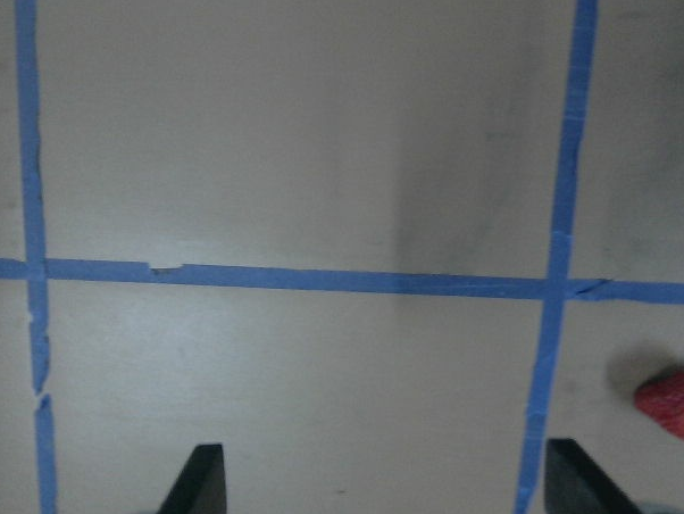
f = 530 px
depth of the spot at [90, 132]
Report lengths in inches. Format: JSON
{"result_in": 9.4}
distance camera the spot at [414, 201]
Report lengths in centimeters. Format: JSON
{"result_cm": 24.0}
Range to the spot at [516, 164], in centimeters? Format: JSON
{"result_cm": 23.6}
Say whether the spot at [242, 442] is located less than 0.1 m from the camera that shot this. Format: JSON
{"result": false}
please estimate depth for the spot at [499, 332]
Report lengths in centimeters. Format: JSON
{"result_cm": 24.9}
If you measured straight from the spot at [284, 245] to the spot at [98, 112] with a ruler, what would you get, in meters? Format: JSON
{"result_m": 0.103}
